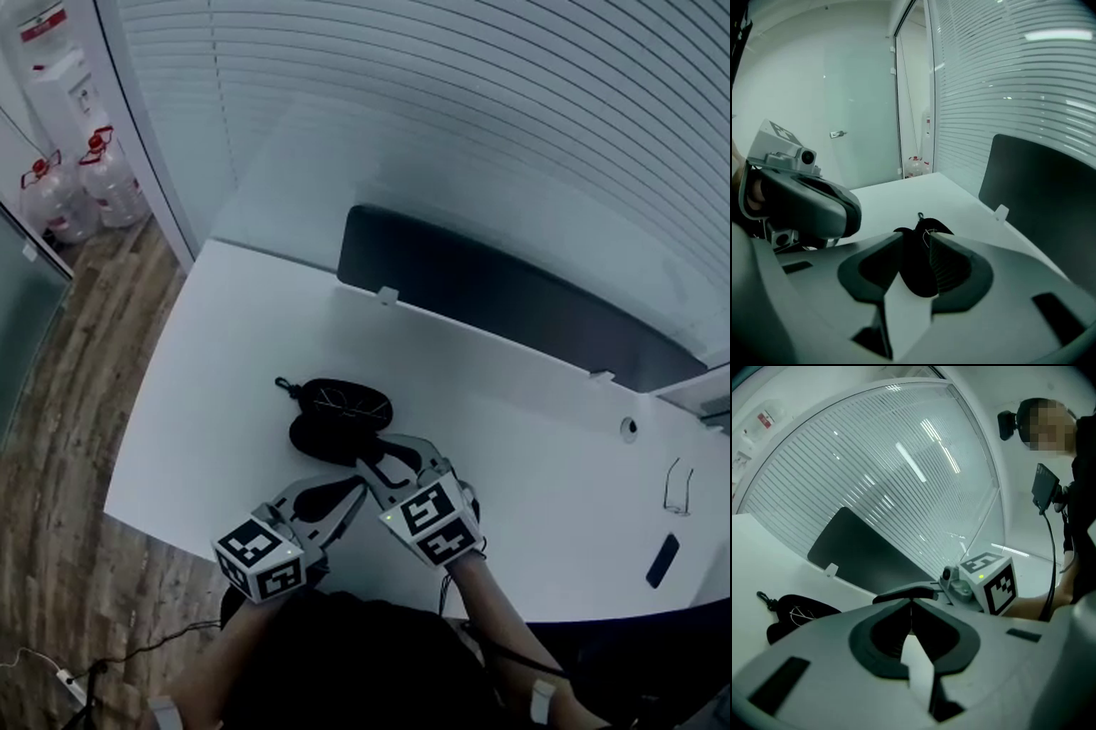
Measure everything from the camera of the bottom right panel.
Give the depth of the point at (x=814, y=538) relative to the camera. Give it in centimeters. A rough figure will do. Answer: Roughly 29 centimeters.
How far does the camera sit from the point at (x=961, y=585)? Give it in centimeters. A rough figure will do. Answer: 13 centimeters or so.
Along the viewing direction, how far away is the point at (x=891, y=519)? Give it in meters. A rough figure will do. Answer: About 0.46 meters from the camera.
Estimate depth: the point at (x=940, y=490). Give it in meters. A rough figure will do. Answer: Looks like 0.57 meters.
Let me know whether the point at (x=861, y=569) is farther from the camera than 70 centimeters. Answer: no
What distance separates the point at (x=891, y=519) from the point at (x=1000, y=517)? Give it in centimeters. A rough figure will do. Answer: Straight line: 160 centimeters.
